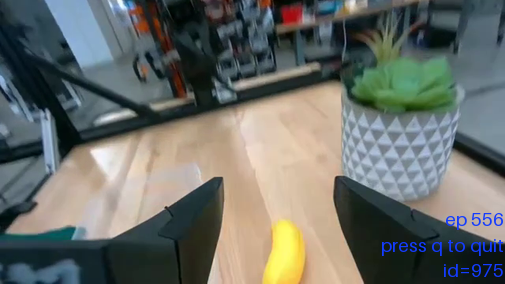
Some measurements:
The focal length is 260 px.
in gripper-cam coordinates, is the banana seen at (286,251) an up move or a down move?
down
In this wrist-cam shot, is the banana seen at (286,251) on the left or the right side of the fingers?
right
